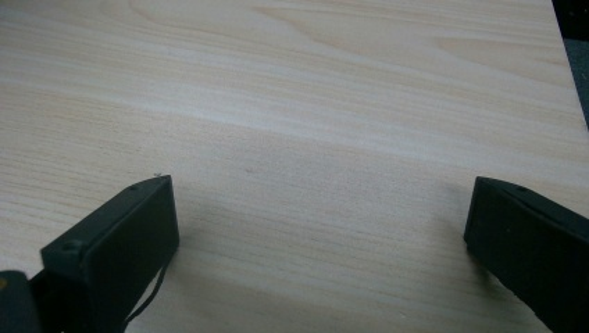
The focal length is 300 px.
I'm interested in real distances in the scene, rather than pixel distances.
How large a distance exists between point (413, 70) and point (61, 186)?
148 millimetres

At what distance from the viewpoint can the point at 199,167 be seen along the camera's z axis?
0.11m

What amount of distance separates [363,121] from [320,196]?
0.04 metres

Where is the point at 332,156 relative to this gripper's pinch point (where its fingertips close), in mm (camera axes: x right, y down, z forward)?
(6, -10, 2)

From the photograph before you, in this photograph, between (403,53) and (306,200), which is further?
(403,53)

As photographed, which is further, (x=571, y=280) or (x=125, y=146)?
(x=125, y=146)

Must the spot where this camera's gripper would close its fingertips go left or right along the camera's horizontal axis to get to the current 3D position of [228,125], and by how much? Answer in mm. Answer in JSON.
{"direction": "left", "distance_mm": 35}

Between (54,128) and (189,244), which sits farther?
(54,128)

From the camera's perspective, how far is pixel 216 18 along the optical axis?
14.9 cm

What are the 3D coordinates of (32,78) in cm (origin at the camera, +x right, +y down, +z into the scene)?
(-11.4, -3.8, 13.1)

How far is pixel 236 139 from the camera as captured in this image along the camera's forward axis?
0.385ft

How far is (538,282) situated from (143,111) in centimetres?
13.8

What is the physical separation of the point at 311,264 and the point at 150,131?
0.08 meters

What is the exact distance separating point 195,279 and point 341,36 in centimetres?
12.1

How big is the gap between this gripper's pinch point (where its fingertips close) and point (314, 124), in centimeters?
2.5

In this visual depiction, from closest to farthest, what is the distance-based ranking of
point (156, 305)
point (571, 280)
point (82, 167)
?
point (571, 280), point (156, 305), point (82, 167)

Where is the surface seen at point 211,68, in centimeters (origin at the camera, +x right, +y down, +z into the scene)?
(-3.6, -4.3, 13.4)

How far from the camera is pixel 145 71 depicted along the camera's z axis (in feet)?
0.44

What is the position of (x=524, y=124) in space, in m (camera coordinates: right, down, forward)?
(0.093, -0.017, 0.121)

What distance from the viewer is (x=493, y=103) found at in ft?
0.41

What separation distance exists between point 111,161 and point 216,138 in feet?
0.13

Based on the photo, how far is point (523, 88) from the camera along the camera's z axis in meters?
0.13

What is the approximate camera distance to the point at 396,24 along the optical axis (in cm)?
14.7

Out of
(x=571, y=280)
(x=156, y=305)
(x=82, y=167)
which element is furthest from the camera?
(x=82, y=167)

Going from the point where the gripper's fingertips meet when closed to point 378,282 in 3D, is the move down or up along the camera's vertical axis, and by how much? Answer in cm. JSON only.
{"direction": "down", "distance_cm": 3.0}

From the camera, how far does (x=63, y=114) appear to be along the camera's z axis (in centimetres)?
12.2

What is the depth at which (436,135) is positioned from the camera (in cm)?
11.9
